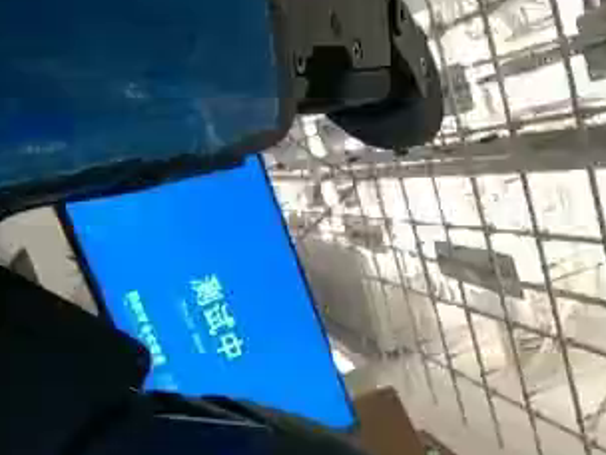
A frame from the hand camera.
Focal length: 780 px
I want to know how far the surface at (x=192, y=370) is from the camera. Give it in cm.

Around 132.2 centimetres

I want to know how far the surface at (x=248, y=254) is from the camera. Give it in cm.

Around 136.8 centimetres

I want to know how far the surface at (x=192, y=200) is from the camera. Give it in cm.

Around 134.8 centimetres

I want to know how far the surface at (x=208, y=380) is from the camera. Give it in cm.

Around 132.8 centimetres

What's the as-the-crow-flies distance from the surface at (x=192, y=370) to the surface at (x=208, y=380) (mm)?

Around 33 millimetres

